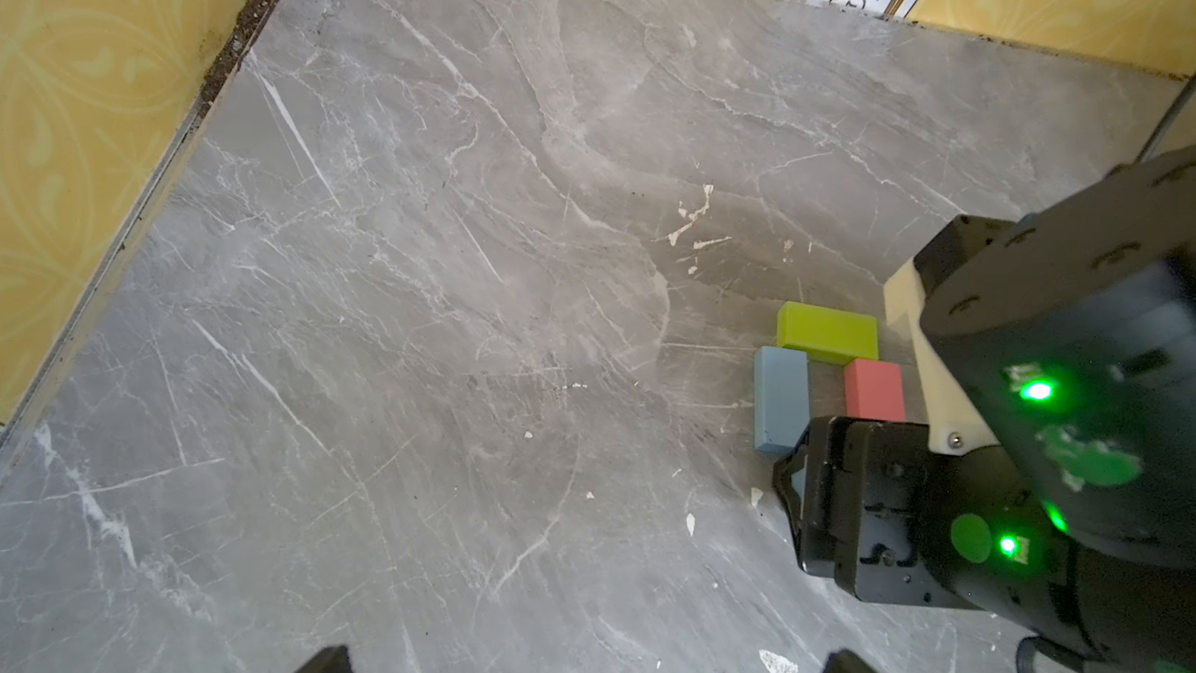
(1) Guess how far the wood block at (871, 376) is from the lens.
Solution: Around 12 inches
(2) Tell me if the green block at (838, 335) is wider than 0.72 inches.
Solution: Yes
